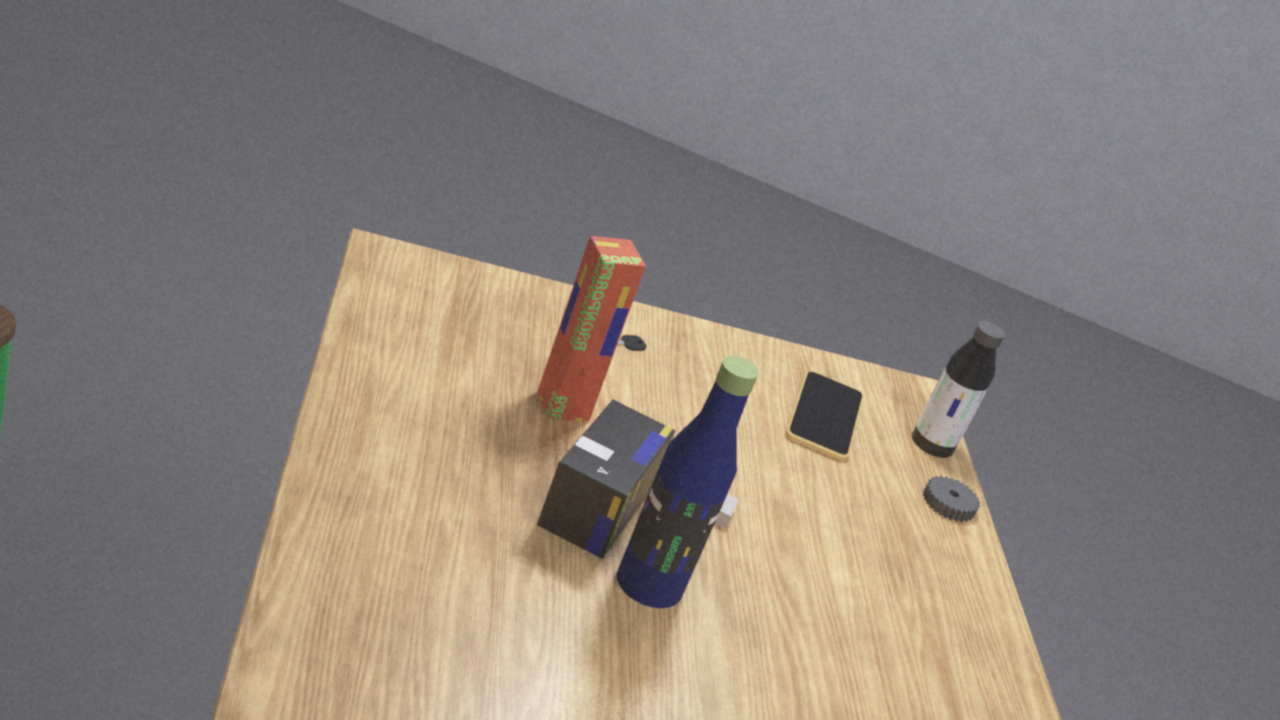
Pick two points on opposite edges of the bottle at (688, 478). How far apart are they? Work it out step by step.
Actual size ≈ 5.8 cm
Endpoints: (659, 466), (726, 495)
Apparent size = √((726 − 659)² + (495 − 466)²) = 73 px
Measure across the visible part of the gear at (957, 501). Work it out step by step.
Actual size ≈ 5.5 cm
Endpoints: (926, 486), (976, 511)
Apparent size = √((976 − 926)² + (511 − 486)²) = 56 px
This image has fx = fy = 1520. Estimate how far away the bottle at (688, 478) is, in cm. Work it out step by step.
Depth = focal length × actual size ÷ apparent size = 1520 × 5.8 ÷ 73 = 120.8 cm
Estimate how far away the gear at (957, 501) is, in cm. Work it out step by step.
Depth = focal length × actual size ÷ apparent size = 1520 × 5.5 ÷ 56 = 149.3 cm
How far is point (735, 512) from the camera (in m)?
1.416
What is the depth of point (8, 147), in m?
3.170
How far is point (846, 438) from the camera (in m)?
1.569
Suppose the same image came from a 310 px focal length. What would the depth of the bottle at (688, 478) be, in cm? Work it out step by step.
Depth = focal length × actual size ÷ apparent size = 310 × 5.8 ÷ 73 = 24.6 cm
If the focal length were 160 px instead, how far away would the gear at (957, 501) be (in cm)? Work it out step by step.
Depth = focal length × actual size ÷ apparent size = 160 × 5.5 ÷ 56 = 15.7 cm
